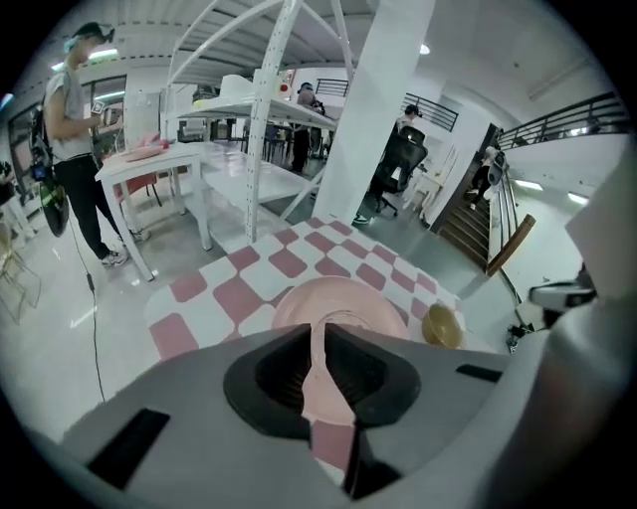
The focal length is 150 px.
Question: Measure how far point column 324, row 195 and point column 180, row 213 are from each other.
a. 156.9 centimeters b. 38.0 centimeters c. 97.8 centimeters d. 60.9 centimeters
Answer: a

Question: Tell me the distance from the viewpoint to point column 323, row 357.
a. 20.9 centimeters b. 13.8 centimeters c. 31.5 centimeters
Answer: a

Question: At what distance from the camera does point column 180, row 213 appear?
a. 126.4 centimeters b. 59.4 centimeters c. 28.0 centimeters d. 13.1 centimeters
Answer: a

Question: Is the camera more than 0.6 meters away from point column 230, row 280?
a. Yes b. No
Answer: b

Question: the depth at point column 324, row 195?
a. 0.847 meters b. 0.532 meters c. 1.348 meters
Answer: a

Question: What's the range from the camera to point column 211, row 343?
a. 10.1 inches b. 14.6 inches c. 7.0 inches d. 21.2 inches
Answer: c

